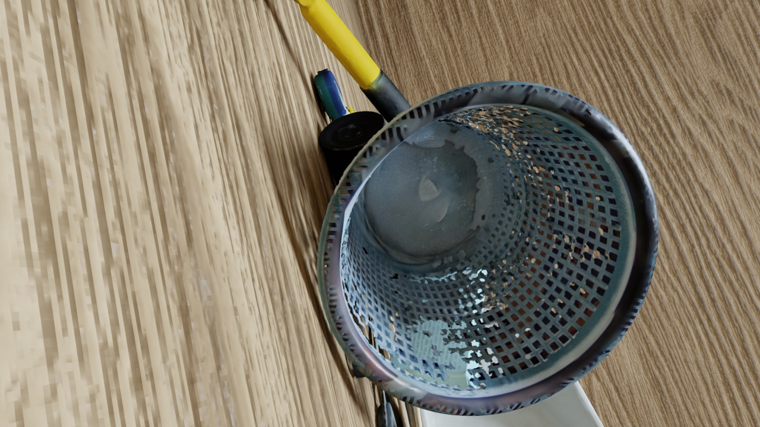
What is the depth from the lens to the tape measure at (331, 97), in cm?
61.6
